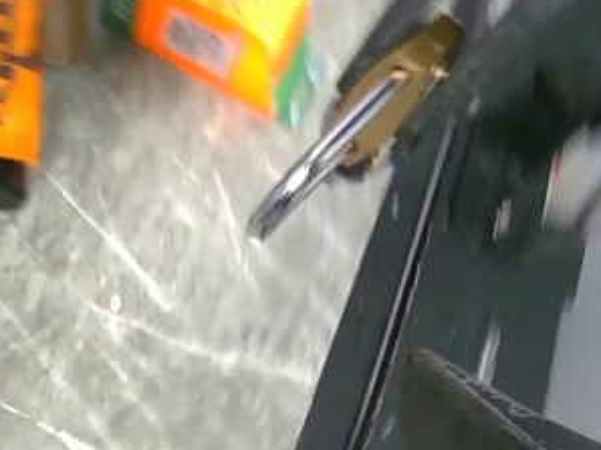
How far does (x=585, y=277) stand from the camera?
2.023 ft

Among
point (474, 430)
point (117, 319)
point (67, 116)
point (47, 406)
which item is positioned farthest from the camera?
point (67, 116)

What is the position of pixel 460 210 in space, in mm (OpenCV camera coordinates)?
(115, -9, 594)

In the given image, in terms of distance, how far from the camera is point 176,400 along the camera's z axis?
1.473 feet

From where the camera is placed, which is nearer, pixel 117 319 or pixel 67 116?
pixel 117 319

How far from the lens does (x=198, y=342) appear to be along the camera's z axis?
1.546 ft

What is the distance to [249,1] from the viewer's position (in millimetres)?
517

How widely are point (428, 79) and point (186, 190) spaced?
14.10 inches

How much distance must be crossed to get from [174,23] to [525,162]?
286 millimetres

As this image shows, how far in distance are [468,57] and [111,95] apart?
391mm

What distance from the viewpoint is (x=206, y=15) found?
0.51 meters

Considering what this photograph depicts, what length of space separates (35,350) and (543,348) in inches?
13.71

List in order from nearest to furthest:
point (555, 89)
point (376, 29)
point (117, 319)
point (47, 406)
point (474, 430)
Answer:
point (474, 430) → point (376, 29) → point (47, 406) → point (117, 319) → point (555, 89)

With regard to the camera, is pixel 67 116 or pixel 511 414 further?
pixel 67 116

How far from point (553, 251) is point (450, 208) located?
0.09 meters

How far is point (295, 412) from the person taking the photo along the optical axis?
0.48 metres

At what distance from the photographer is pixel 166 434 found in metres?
0.44

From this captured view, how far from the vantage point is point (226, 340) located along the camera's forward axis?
47.9 centimetres

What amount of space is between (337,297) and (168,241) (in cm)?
11.8

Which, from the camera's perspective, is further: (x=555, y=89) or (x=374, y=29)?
(x=555, y=89)

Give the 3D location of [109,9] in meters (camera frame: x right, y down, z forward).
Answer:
(-0.129, -0.145, 0.527)

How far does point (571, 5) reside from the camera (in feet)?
0.55

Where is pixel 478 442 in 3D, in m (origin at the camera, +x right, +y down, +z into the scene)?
(0.023, 0.029, 0.106)
